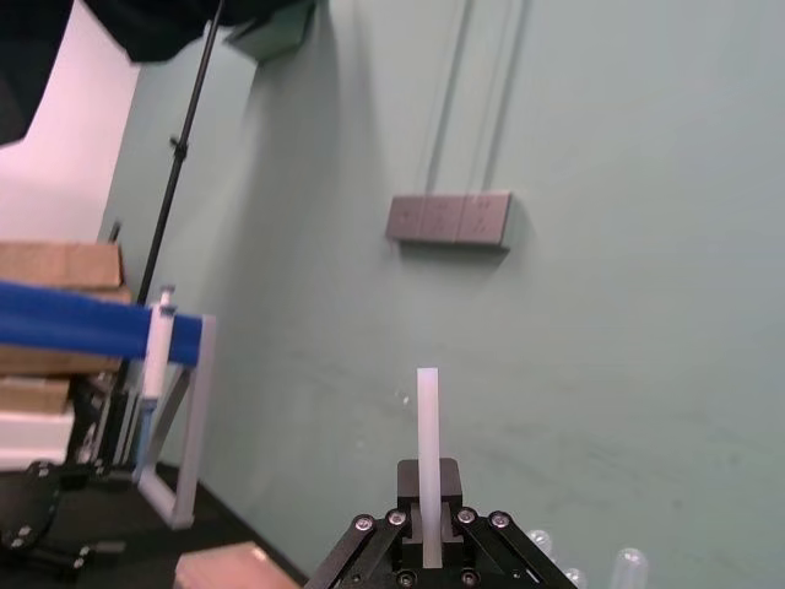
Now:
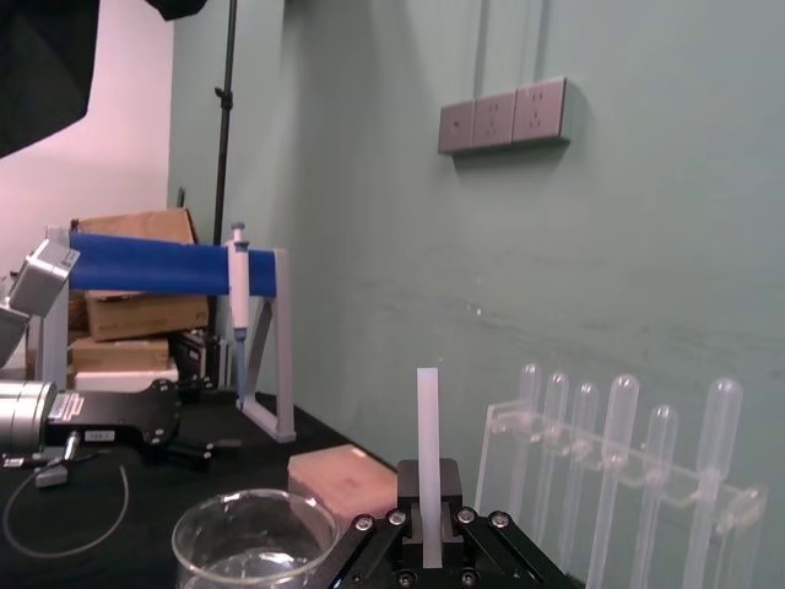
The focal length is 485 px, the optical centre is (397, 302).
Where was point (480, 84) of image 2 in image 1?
[433, 181]
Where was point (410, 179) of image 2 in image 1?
[354, 258]
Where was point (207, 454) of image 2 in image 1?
[79, 562]
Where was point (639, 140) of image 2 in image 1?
[571, 261]
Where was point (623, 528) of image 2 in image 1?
out of view
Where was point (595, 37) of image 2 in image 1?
[540, 162]
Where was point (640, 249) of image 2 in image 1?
[565, 364]
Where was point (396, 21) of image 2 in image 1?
[361, 108]
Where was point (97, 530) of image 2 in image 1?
out of view
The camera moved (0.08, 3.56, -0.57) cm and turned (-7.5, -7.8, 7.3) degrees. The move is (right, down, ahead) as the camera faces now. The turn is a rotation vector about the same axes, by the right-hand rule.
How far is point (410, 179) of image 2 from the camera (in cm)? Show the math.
Match in image 1: (354, 258)
Lens distortion: small
Without the rotation = (354, 258) rotated by (7.5, 7.8, -7.3) degrees = (410, 195)
Shift in y = 195 - 179 = 16 px
Pixels from centre = 195 - 302 = -107 px
Depth = (focal length * move down - pixels from centre * move ahead) / shift = (485 * 3.56 - (-107) * (-0.57)) / 16 = (1726.6 - 60.99) / 16 = 1665.61 / 16 = 104.1 cm
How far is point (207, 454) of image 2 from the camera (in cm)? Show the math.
Match in image 1: (79, 562)
Lens distortion: small
Without the rotation = (79, 562) rotated by (7.5, 7.8, -7.3) degrees = (208, 500)
Shift in y = 500 - 454 = 46 px
Pixels from centre = 500 - 302 = 198 px
Depth = (focal length * move down - pixels from centre * move ahead) / shift = (485 * 3.56 - 198 * (-0.57)) / 46 = (1726.6 - (-112.86)) / 46 = 1839.46 / 46 = 40.0 cm
